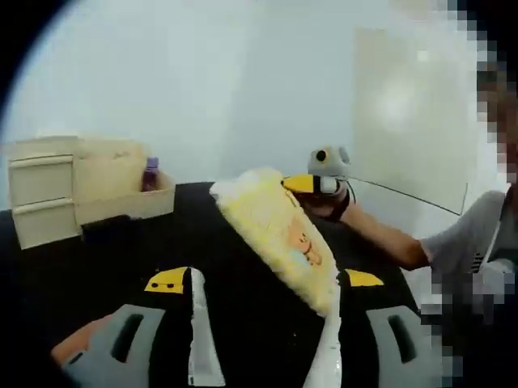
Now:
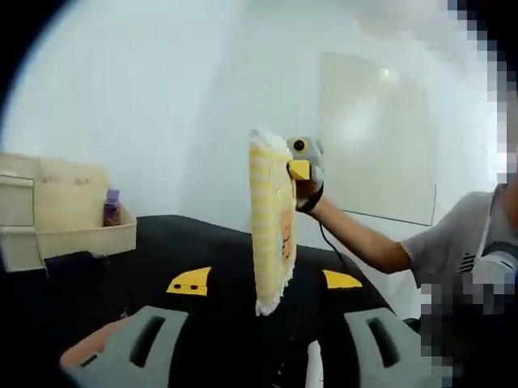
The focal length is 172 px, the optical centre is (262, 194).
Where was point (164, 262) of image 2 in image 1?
[200, 224]
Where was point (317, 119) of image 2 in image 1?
[355, 93]
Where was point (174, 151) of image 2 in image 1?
[212, 121]
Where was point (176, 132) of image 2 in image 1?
[213, 103]
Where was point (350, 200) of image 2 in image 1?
[384, 178]
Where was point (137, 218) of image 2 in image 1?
[177, 185]
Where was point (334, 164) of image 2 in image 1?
[371, 140]
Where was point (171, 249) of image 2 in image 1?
[208, 213]
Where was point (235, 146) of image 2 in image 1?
[273, 116]
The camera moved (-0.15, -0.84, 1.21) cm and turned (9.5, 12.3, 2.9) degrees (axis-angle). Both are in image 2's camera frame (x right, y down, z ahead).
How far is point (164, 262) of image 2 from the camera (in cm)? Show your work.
Match in image 1: (200, 224)
Lens distortion: too large to triangulate
Estimated depth ≈ 25.5 cm
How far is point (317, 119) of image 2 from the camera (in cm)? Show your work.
Match in image 1: (355, 93)
Lens distortion: too large to triangulate
Estimated depth ≈ 57.1 cm
